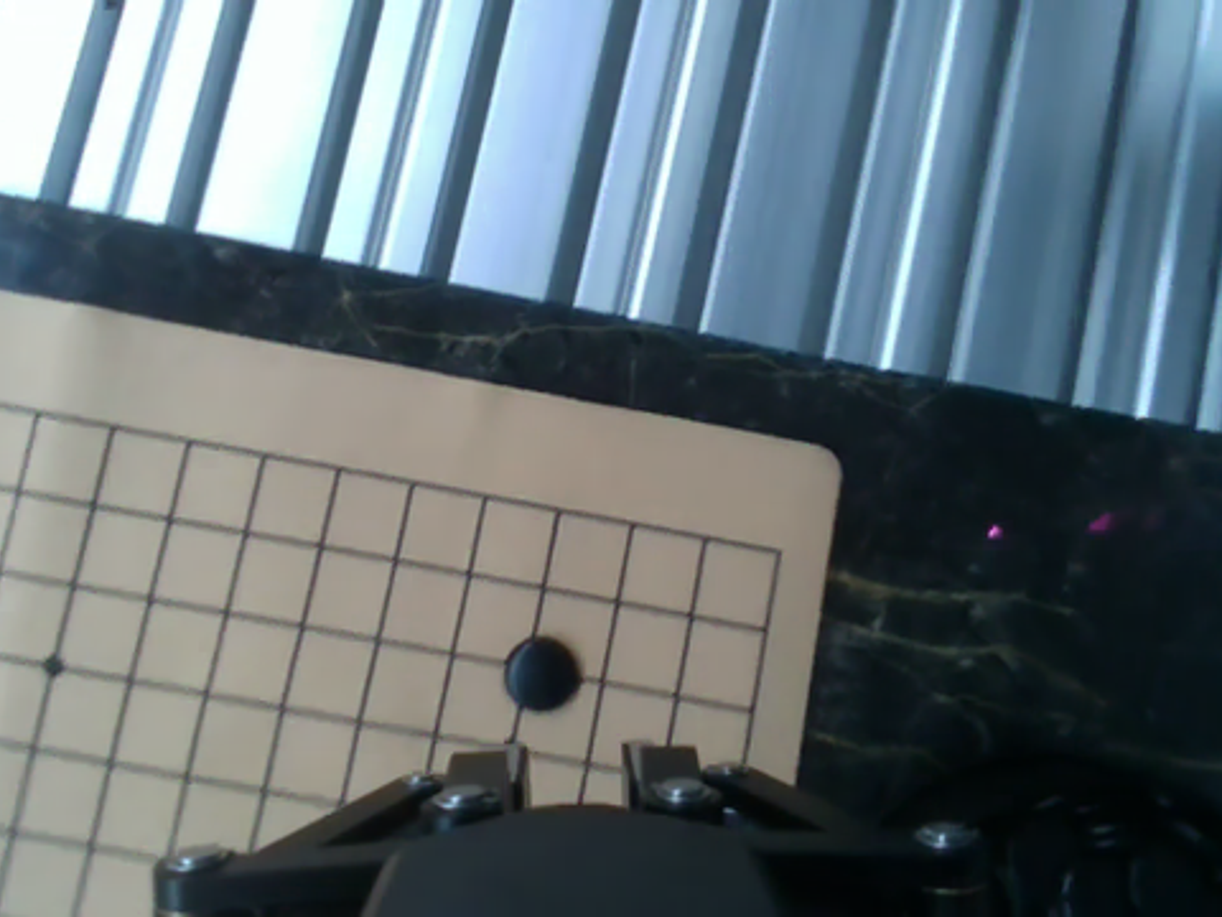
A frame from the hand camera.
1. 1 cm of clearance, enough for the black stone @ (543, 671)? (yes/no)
No
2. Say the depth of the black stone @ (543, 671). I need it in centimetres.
The black stone @ (543, 671) sits about 33.8 cm away.
